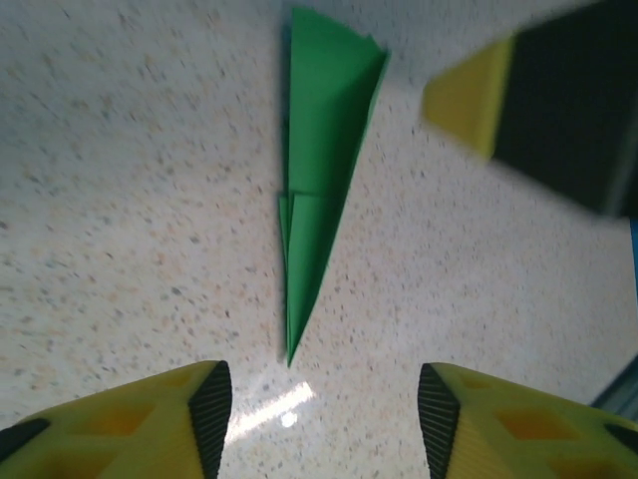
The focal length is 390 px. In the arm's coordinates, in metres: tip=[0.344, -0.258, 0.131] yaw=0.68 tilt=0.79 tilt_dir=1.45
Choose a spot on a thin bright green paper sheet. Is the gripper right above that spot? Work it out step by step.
Thin bright green paper sheet: pixel (337, 65)
Going straight down, the gripper lands at: (184, 317)
Error right in the picture ≈ 0.083 m
Error up in the picture ≈ 0.144 m
Picture right, in the arm's axes = (cos(yaw), sin(yaw)) = (cos(0.68), sin(0.68)) = (0.778, 0.629)
Picture up, in the arm's axes = (-sin(yaw), cos(yaw)) = (-0.629, 0.778)
Move = error right * picture right + error up * picture up = 0.083 * (0.778, 0.629) + 0.144 * (-0.629, 0.778) = (-0.026, 0.164) m
Target = tip + move = (0.344, -0.258) + (-0.026, 0.164) = (0.318, -0.094) m
Length of the move = sqrt((-0.026)^2 + 0.164^2) = 0.166 m
Lined up (within 0.02 m)? 0.166 >= 0.02, so no
